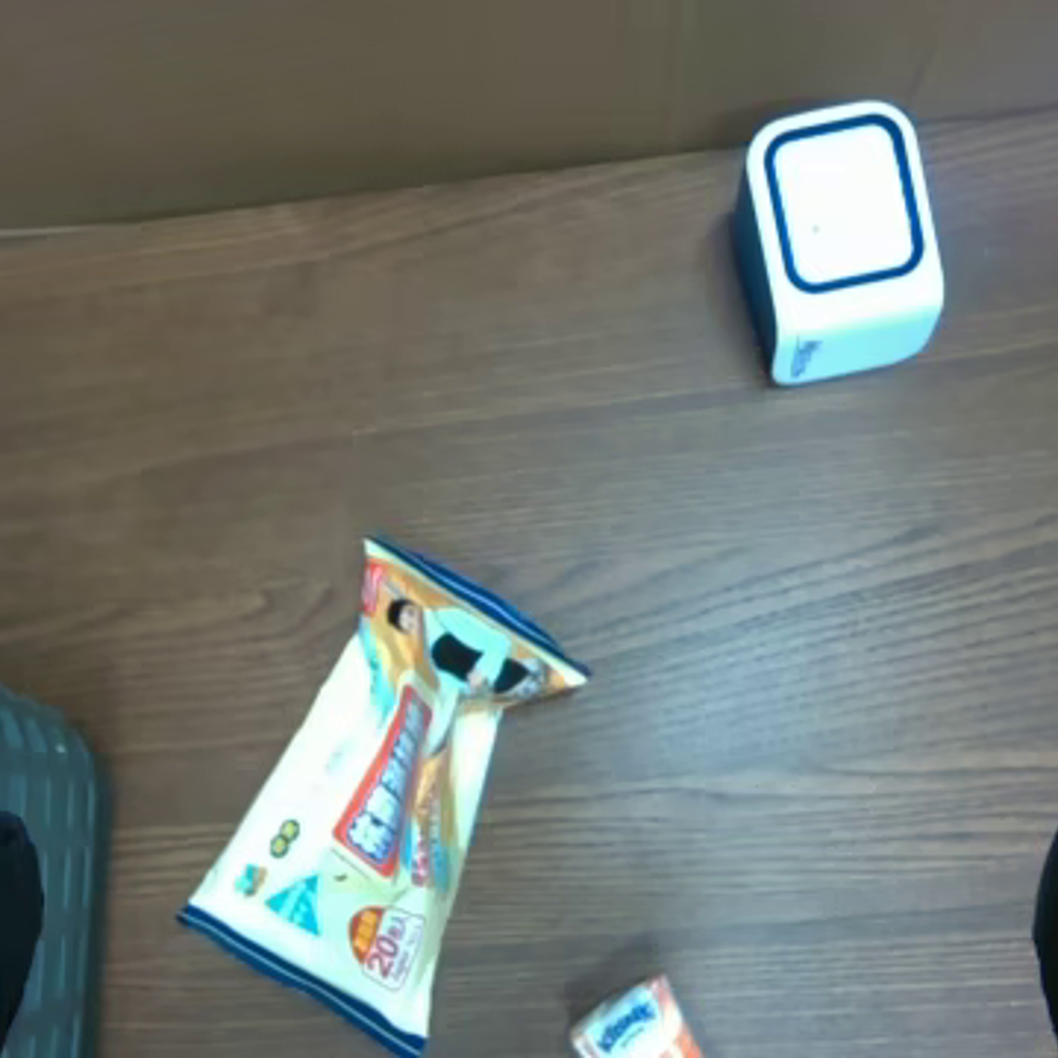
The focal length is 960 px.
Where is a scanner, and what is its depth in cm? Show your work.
Pixel: (844, 242)
Endpoints: (808, 113), (862, 372)
Size in pixels = sqrt((862 - 808)^2 + (372 - 113)^2) = 265 px
True size ≈ 14.0 cm
Depth = focal length * true size / size in pixels = 960 * 14.0 / 265 = 50.7 cm
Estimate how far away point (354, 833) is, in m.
0.470
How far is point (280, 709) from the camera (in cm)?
52.1
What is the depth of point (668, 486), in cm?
53.9
